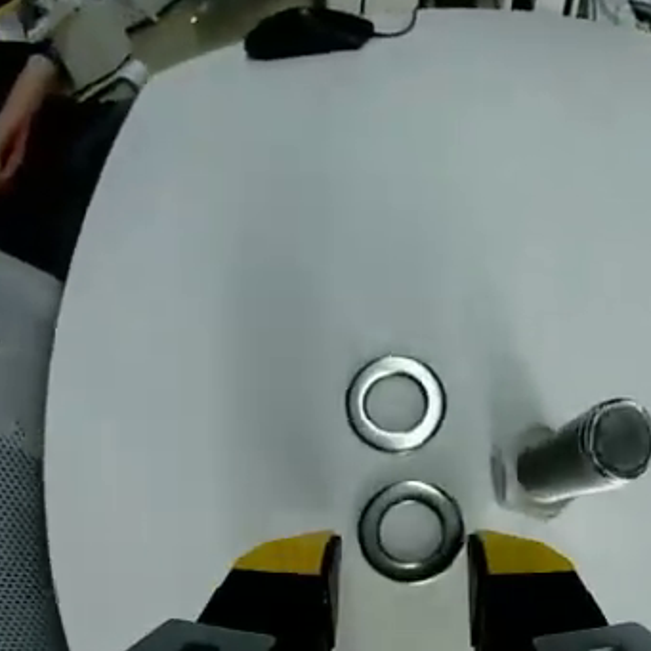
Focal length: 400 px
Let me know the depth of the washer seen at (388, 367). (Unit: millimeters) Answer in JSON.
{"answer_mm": 152}
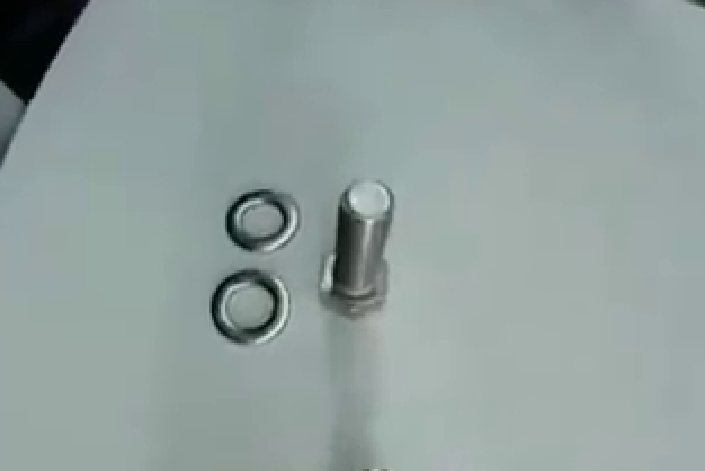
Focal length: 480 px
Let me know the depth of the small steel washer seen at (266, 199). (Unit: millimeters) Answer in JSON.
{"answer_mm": 238}
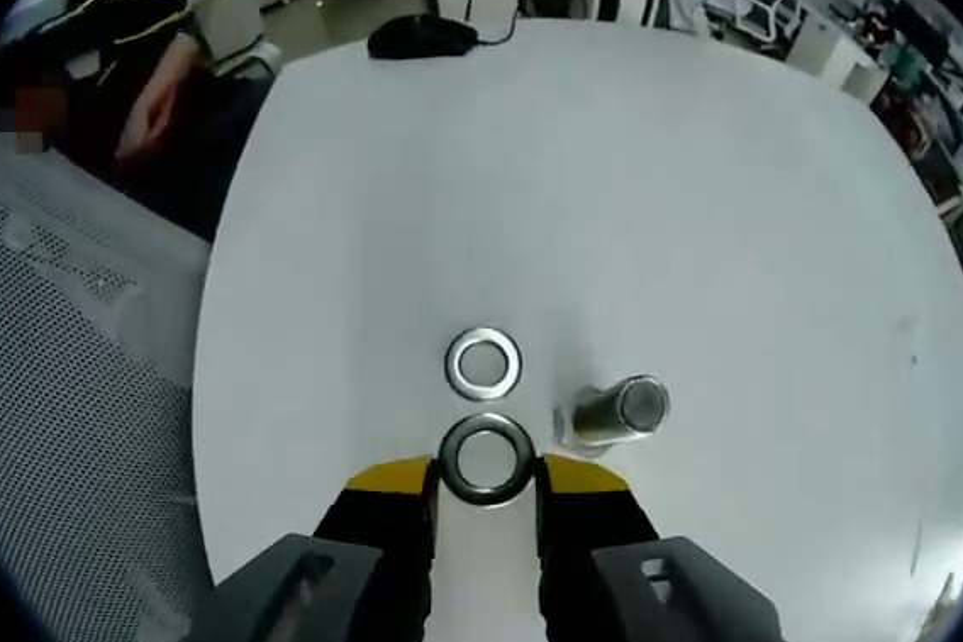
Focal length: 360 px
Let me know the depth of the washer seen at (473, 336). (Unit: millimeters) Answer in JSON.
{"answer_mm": 174}
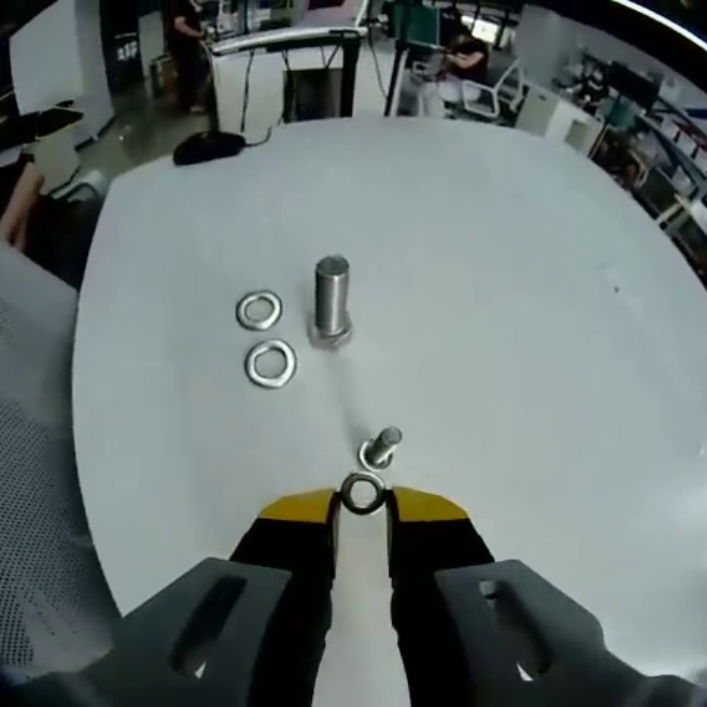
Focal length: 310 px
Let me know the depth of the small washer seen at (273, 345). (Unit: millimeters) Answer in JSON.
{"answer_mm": 215}
